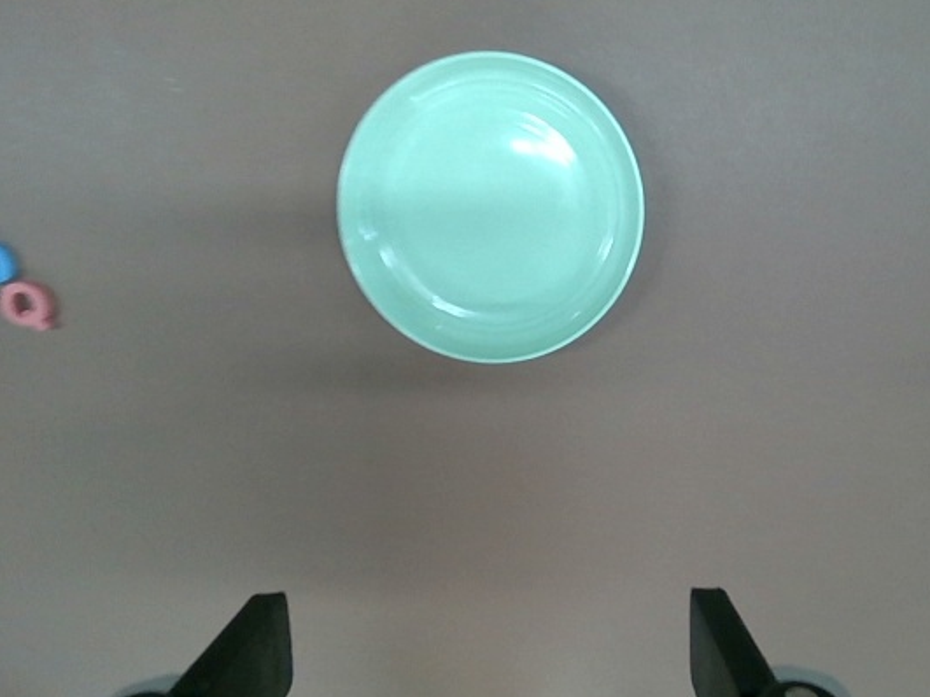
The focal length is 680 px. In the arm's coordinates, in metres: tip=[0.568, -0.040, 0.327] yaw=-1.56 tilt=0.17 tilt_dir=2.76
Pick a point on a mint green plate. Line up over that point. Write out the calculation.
Mint green plate: at (489, 202)
Spot straight below the gripper: (545, 313)
Error right in the image ~ -0.038 m
Error up in the image ~ 0.076 m
Image right, in the arm's axes = (cos(yaw), sin(yaw)) = (cos(-1.56), sin(-1.56)) = (0.011, -1.000)
Image up, in the arm's axes = (-sin(yaw), cos(yaw)) = (1.000, 0.011)
Move = error right * image right + error up * image up = -0.038 * (0.011, -1.000) + 0.076 * (1.000, 0.011) = (0.076, 0.039) m
New position = tip + move = (0.568, -0.040) + (0.076, 0.039) = (0.644, -0.001) m
Distance to move = sqrt(0.076**2 + 0.039**2) = 0.085 m
Lined up before the move (within 0.02 m)? 0.085 >= 0.02, so no
